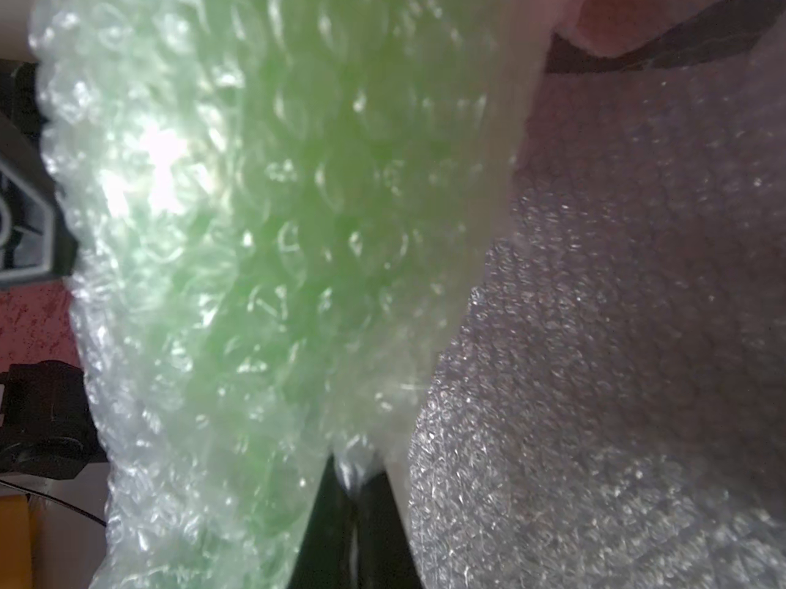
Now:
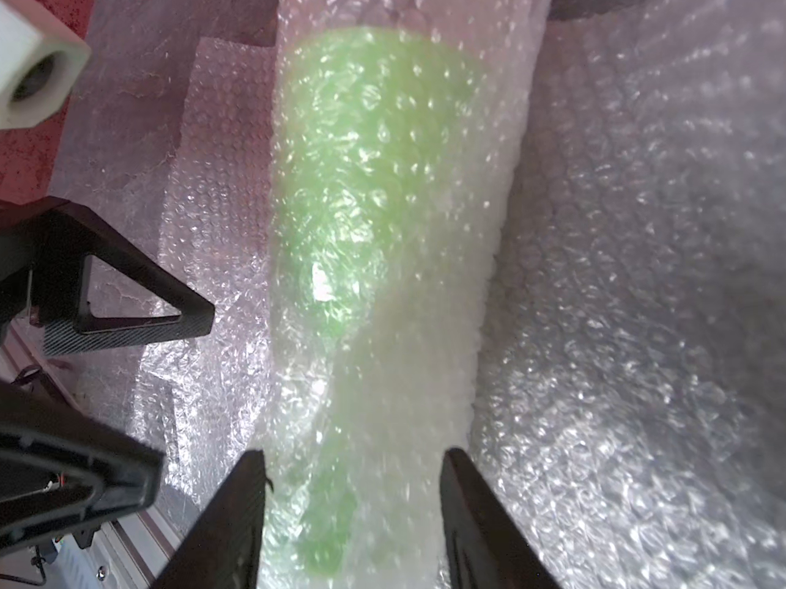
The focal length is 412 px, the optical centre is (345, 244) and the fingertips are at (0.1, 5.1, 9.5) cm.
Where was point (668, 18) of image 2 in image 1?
[773, 63]
